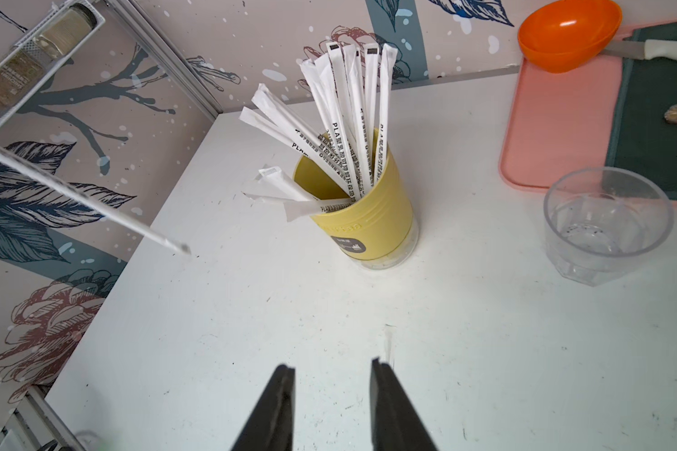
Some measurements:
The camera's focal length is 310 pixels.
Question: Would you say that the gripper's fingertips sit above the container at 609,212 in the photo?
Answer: no

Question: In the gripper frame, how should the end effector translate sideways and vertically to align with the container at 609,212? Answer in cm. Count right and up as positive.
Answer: [27.5, -5.3]

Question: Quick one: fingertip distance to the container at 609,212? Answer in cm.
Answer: 34.7

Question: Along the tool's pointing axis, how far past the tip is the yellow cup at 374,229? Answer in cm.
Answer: 22.1

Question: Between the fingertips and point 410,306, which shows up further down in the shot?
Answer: the fingertips

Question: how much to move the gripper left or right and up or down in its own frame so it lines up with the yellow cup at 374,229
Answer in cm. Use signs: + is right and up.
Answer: [4.6, -8.1]

